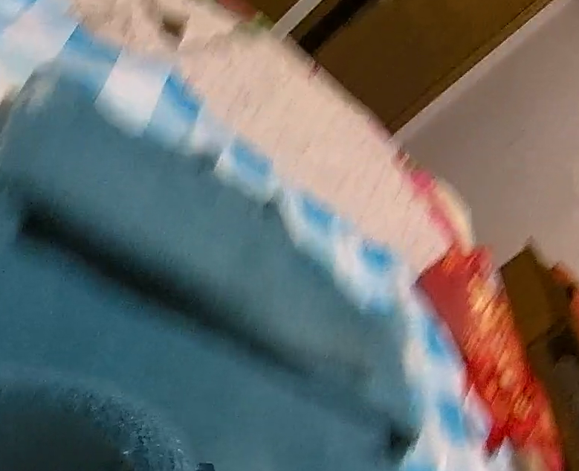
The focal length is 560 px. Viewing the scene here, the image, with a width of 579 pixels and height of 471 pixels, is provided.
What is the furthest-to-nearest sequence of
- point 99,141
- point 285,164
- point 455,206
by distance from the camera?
point 455,206 → point 285,164 → point 99,141

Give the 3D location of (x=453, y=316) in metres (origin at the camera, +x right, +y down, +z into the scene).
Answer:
(0.240, 0.108, 0.772)

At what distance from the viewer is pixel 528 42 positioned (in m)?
2.960

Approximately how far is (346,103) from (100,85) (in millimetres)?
836

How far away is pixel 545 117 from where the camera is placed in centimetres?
260.9

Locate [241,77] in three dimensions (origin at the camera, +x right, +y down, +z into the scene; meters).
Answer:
(-0.055, -0.210, 0.710)

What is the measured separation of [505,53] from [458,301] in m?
2.803

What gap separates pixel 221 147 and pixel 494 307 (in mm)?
571

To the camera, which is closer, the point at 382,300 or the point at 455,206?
the point at 382,300

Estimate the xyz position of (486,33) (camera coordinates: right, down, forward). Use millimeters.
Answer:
(1142, -1170, 2864)

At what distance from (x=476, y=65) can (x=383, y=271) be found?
278.9 cm

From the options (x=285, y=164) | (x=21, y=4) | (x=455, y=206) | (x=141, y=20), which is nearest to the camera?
(x=21, y=4)

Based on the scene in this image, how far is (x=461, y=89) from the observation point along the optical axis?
3.205m

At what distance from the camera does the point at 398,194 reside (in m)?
1.053

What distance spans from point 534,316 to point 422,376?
1.242m

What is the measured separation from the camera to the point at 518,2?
108.14 inches

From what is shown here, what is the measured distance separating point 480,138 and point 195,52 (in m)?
2.529

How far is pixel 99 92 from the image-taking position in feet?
1.465

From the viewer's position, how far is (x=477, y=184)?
2.729m

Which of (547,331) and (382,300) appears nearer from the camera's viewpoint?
(382,300)

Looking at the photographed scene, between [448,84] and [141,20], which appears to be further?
[448,84]

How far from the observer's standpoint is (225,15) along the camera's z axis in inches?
39.55

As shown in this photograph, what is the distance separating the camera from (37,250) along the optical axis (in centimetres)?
25.5
